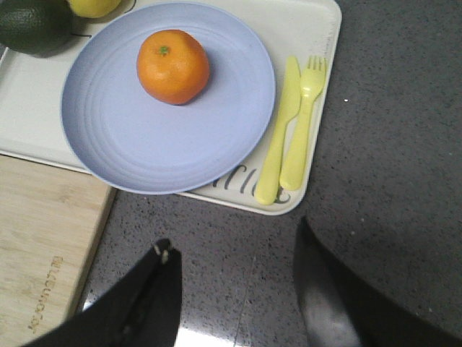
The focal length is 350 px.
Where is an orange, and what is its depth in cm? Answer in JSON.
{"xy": [172, 61], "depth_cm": 33.5}
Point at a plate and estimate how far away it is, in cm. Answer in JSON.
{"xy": [145, 144], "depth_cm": 38.2}
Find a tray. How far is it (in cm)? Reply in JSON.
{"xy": [300, 28], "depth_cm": 40.6}
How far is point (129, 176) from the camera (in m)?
0.36
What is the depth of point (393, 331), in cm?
6.4
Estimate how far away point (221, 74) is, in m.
0.40
